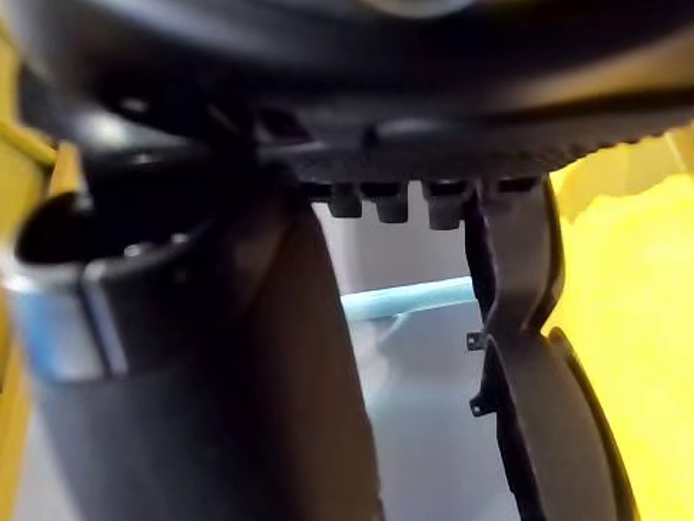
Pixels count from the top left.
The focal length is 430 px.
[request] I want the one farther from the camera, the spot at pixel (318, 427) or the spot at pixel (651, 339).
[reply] The spot at pixel (651, 339)
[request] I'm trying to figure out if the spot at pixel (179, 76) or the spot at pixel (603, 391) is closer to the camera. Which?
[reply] The spot at pixel (179, 76)
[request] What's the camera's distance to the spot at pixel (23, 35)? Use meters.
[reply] 0.059 meters
